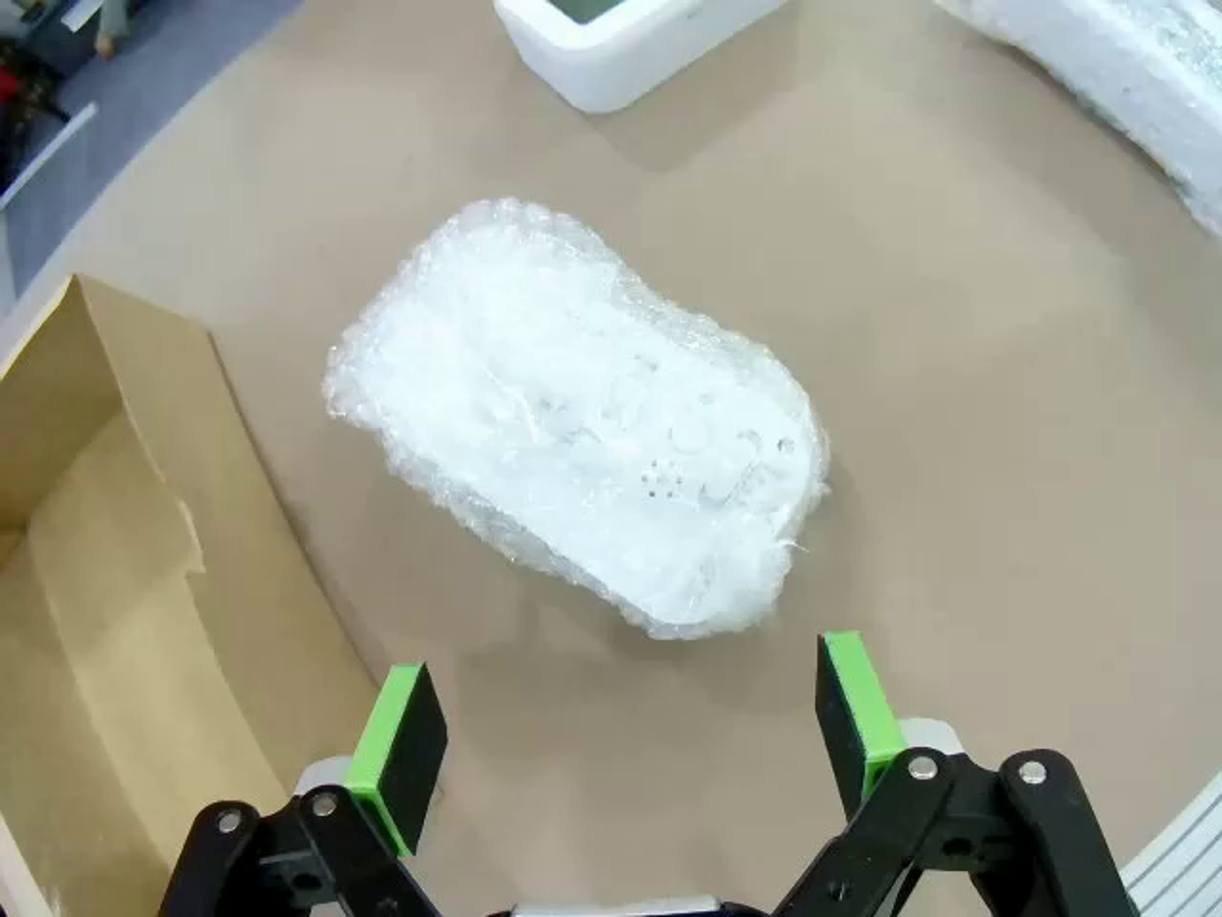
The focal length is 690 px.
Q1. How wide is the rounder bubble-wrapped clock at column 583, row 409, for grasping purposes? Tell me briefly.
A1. It's about 8.9 cm across.

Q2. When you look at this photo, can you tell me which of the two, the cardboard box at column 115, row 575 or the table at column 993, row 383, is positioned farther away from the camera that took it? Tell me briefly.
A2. Looks like the cardboard box.

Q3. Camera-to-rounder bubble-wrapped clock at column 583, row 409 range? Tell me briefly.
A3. That's 19.2 cm.

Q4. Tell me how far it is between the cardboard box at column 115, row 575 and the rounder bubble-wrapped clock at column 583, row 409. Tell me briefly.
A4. Roughly 27.0 cm.

